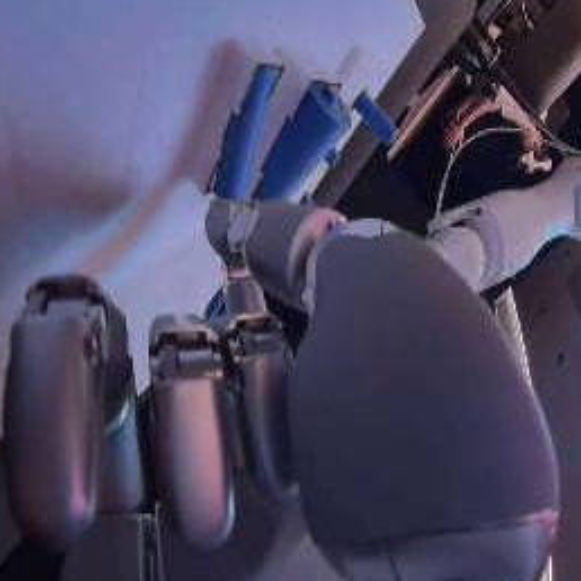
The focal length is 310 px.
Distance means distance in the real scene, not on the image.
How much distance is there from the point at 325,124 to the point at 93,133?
0.319 ft

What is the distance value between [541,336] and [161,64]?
2.901 metres

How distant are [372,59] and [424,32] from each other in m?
0.139

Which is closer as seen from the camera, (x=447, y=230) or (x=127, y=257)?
(x=127, y=257)

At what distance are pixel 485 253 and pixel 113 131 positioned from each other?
44.7 centimetres

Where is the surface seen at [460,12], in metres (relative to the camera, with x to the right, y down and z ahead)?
(0.256, -0.344, 0.340)

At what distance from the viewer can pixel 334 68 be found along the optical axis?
17.2 centimetres

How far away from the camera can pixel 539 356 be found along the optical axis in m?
1.961

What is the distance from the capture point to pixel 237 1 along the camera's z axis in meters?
0.081

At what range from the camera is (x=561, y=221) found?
0.373 metres

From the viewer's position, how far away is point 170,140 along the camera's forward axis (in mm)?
106

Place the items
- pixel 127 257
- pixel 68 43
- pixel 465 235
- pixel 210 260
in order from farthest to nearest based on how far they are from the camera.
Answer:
1. pixel 465 235
2. pixel 210 260
3. pixel 127 257
4. pixel 68 43

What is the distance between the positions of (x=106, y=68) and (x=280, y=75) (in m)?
0.069

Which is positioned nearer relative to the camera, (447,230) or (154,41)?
(154,41)

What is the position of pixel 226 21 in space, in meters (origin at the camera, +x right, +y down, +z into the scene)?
(-0.022, -0.072, 0.084)

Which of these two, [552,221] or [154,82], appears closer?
[154,82]

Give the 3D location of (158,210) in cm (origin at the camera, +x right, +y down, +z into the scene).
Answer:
(-6.1, -2.9, 13.1)

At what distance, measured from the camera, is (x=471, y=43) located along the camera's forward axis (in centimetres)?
56.0

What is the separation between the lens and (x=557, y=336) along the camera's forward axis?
1.853m

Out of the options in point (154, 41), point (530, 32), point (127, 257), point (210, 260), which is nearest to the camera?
point (154, 41)

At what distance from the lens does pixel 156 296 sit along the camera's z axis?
0.622 feet

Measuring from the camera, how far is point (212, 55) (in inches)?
3.61
